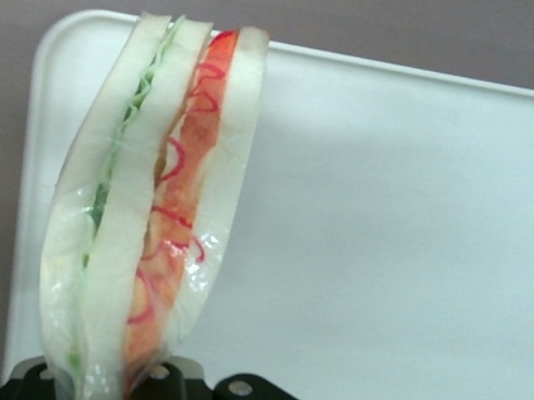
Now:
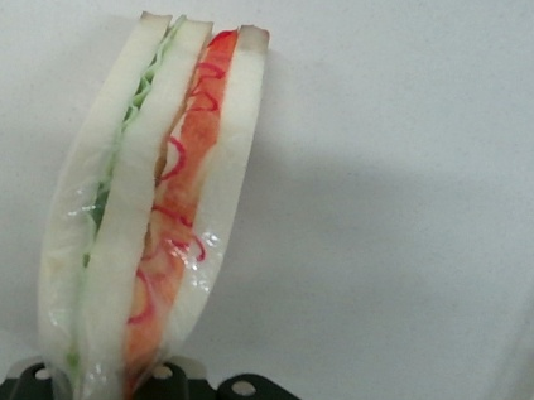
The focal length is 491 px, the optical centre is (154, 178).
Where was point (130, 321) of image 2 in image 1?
moved
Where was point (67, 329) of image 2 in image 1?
moved
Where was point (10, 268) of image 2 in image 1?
[225, 336]
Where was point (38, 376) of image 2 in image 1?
on the gripper
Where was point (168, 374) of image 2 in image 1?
on the gripper
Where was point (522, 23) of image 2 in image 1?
out of view
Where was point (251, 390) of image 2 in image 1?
on the gripper
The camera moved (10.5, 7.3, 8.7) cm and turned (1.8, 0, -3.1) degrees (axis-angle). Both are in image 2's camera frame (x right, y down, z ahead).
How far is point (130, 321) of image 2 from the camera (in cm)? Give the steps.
Match in image 1: it moved, so can't triangulate
Estimated depth: about 11.1 cm
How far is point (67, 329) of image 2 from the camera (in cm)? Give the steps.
Match in image 1: it moved, so can't triangulate
Estimated depth: about 11.1 cm
